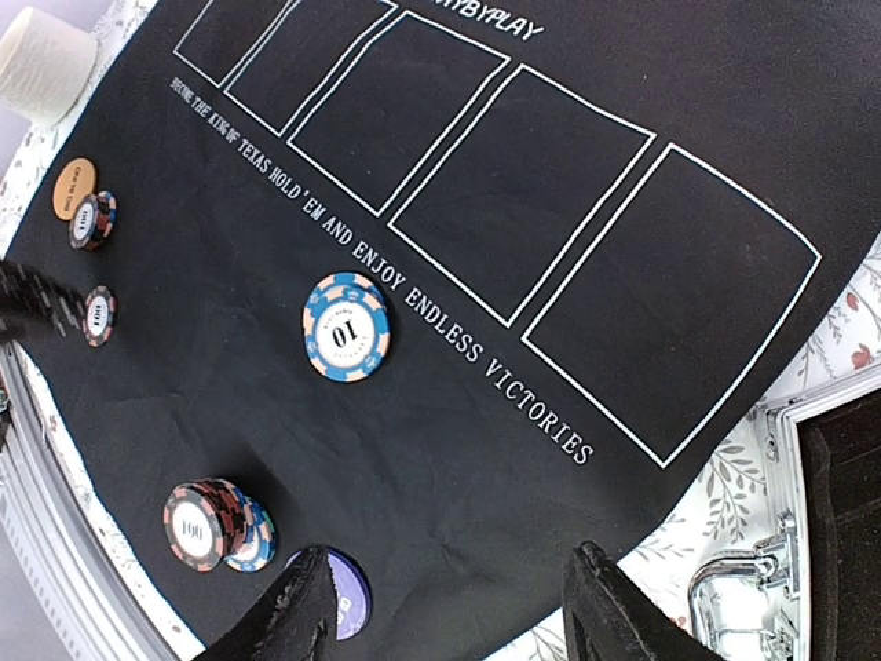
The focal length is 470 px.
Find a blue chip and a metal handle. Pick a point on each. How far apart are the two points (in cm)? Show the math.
Blue chip: at (347, 324), depth ≈ 19.4 cm
Metal handle: at (738, 592), depth ≈ 14.5 cm
Offset across the image ≈ 19.5 cm
Depth offset = 19.4 - 14.5 = 4.9 cm
Distance = sqrt(offset across the image^2 + depth offset^2) = sqrt(19.5^2 + 4.9^2) = 20.1 cm
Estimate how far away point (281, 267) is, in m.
0.212
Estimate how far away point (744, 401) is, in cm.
14.0
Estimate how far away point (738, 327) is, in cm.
14.3
